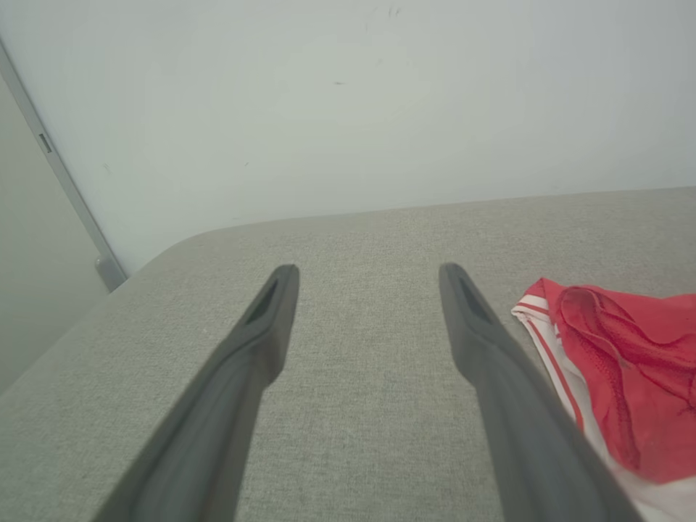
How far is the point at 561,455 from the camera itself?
53 mm

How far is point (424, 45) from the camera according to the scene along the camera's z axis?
54.9cm

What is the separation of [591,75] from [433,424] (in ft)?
2.010

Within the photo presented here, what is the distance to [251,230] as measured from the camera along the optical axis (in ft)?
1.747

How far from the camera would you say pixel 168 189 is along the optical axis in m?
0.782

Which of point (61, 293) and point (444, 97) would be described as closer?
point (444, 97)

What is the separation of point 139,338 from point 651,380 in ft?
1.311

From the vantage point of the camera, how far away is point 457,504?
17.9cm

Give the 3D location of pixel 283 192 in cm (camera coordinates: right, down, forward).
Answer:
(-12.7, -14.0, 73.4)

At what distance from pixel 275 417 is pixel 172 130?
652 millimetres

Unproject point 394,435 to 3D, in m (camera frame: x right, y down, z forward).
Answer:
(0.028, 0.105, 0.214)

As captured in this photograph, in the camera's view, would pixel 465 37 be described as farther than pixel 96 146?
No

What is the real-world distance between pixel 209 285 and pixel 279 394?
0.644ft

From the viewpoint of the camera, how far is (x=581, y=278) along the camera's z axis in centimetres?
28.2

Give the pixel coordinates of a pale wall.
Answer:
(384, 109)

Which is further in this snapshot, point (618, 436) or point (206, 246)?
point (206, 246)

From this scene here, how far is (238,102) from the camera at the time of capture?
2.144 ft

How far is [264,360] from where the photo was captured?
85 millimetres
